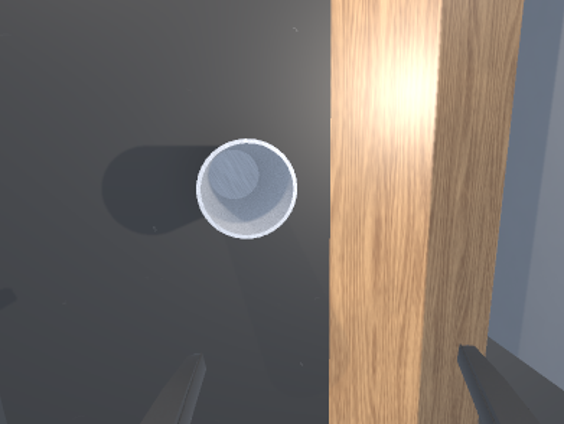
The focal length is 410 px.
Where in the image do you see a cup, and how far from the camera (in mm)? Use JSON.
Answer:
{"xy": [247, 188], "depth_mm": 393}

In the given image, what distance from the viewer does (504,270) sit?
0.742 meters

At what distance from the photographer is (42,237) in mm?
367

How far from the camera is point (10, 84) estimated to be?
1.113ft

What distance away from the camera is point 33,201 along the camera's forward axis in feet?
1.180

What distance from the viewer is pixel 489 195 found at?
0.463 m

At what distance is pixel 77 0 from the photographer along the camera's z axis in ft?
1.107

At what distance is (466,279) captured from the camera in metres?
0.482

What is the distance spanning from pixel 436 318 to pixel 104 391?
14.67 inches

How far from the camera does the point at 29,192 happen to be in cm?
35.8

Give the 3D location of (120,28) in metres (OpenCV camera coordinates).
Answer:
(-0.128, -0.146, 0.347)

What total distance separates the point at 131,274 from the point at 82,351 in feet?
0.287

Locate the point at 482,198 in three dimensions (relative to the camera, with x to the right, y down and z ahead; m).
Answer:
(0.232, -0.015, 0.462)

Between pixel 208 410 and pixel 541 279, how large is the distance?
56.9 cm
